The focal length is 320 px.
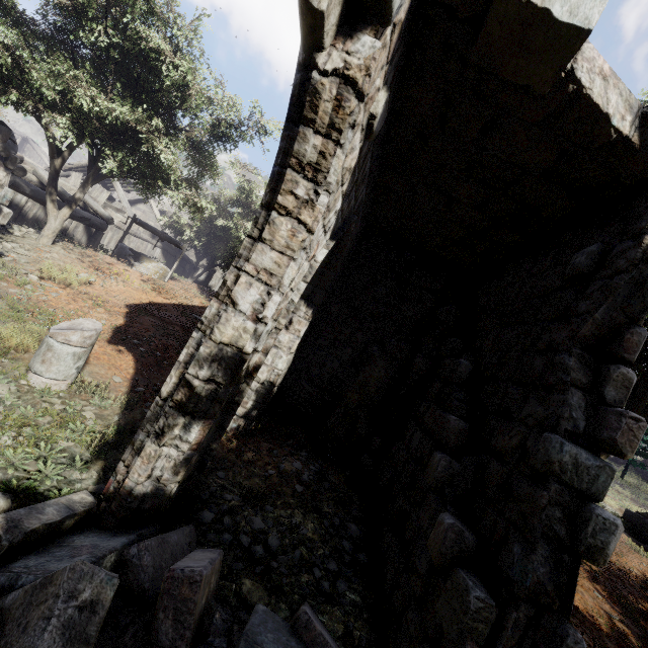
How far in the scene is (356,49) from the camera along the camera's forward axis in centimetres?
225

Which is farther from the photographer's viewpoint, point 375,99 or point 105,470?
point 105,470

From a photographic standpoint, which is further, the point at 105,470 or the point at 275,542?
the point at 275,542

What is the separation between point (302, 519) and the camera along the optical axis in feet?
14.7

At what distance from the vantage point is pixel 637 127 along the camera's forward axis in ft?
9.87

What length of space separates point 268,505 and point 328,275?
3669 mm

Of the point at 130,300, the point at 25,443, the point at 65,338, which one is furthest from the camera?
the point at 130,300

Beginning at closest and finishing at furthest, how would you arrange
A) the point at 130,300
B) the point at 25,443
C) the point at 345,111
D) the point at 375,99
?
the point at 345,111, the point at 375,99, the point at 25,443, the point at 130,300

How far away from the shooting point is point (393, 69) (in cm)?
316

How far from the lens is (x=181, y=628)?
2.02 meters

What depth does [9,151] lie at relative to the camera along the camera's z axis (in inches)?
307

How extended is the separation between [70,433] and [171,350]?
347 centimetres

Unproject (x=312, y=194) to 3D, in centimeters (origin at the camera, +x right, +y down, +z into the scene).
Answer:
(-10, -112, 282)

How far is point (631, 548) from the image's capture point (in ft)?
31.8

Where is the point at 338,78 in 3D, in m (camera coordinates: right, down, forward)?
(0.10, -1.75, 2.31)

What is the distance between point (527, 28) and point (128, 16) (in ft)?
26.8

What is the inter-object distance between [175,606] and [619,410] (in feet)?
11.8

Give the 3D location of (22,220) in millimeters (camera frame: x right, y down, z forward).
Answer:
(-14120, -4865, 15188)

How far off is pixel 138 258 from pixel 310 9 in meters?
13.7

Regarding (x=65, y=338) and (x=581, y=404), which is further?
(x=65, y=338)

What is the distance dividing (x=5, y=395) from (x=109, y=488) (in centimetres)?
215

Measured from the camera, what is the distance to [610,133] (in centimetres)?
302

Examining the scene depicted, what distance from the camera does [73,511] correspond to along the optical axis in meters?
2.77
